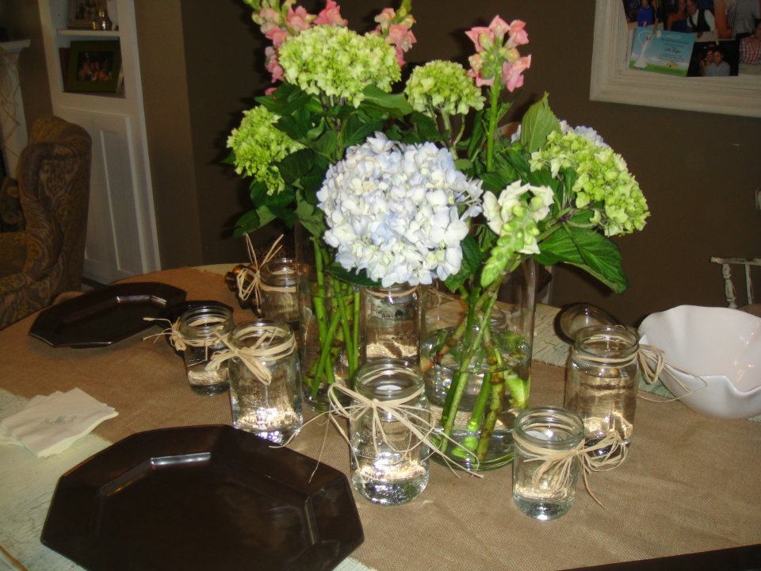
Length of the clear glass mason jar @ x=390, y=440? Tell me briefly.
Answer:
Best guess, 5.7 inches.
In the real world, how wide is the glass vase @ x=479, y=367? Tell me briefly.
Answer:
Roughly 4.5 inches.
Need depth of the twine bow @ x=392, y=411 from the camera. Tell me briefly.
Answer:
I'd estimate 41.8 inches.
The clear glass mason jar @ x=390, y=440 width? Tell me briefly.
Answer:
Looks like 3.0 inches.
The raffia bow @ x=568, y=457 or the brown charger plate @ x=105, y=315: which one is nearer the camera? Tell me briefly.
Answer:
The raffia bow is nearer.
